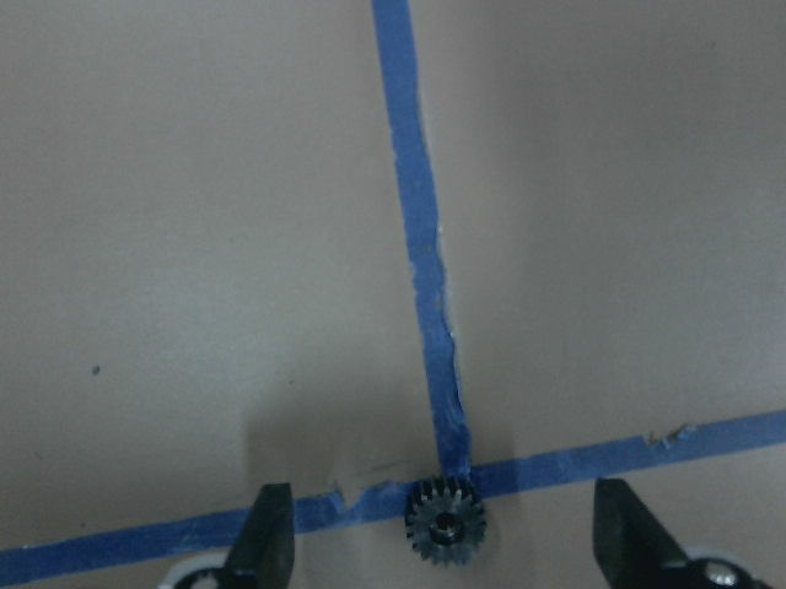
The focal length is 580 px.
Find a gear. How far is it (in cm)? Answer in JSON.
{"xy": [446, 522], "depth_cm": 15.6}
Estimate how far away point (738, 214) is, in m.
0.161
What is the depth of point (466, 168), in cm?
15.5
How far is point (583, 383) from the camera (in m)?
0.164
